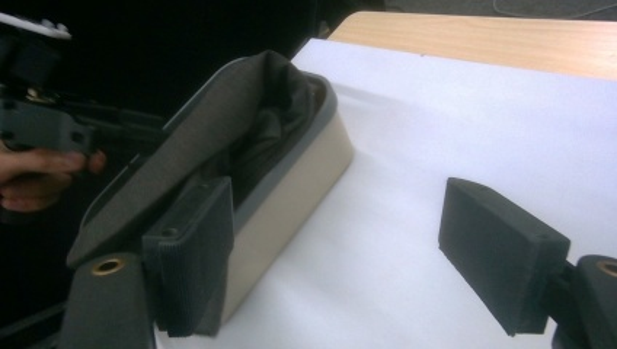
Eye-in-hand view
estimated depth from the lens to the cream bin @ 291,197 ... 28.8 cm
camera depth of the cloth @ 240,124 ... 25.2 cm
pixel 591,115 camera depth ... 25.9 cm
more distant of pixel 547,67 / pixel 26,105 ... pixel 547,67
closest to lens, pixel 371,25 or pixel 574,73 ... pixel 574,73
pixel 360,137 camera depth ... 35.3 cm
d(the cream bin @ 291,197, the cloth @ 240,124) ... 8.0 cm
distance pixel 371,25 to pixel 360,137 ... 24.1 cm
